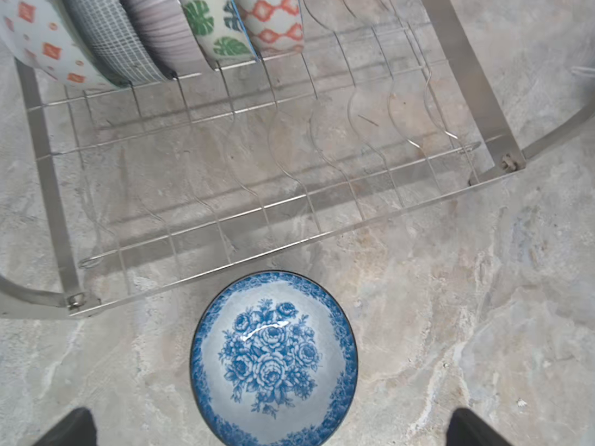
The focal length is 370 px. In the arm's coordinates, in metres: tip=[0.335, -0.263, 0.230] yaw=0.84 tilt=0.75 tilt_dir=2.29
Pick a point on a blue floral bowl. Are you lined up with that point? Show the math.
Blue floral bowl: at (274, 343)
Spot straight below the gripper: (243, 359)
Error right in the picture ≈ 0.027 m
Error up in the picture ≈ 0.012 m
Picture right, in the arm's axes = (cos(yaw), sin(yaw)) = (cos(0.84), sin(0.84)) = (0.667, 0.745)
Picture up, in the arm's axes = (-sin(yaw), cos(yaw)) = (-0.745, 0.667)
Move = error right · picture right + error up · picture up = 0.027 · (0.667, 0.745) + 0.012 · (-0.745, 0.667) = (0.009, 0.028) m
New position = tip + move = (0.335, -0.263) + (0.009, 0.028) = (0.344, -0.235) m
Distance to move = √(0.009² + 0.028²) = 0.029 m
Lined up (within 0.02 m)? 0.029 ≥ 0.02, so no
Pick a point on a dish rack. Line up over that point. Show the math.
Dish rack: at (194, 174)
Spot straight below the gripper: (243, 359)
Error right in the picture ≈ -0.046 m
Error up in the picture ≈ 0.152 m
Picture right, in the arm's axes = (cos(yaw), sin(yaw)) = (cos(0.84), sin(0.84)) = (0.667, 0.745)
Picture up, in the arm's axes = (-sin(yaw), cos(yaw)) = (-0.745, 0.667)
Move = error right · picture right + error up · picture up = -0.046 · (0.667, 0.745) + 0.152 · (-0.745, 0.667) = (-0.144, 0.067) m
New position = tip + move = (0.335, -0.263) + (-0.144, 0.067) = (0.191, -0.196) m
Distance to move = √((-0.144)² + 0.067²) = 0.159 m
Already lined up (within 0.02 m)? 0.159 ≥ 0.02, so no
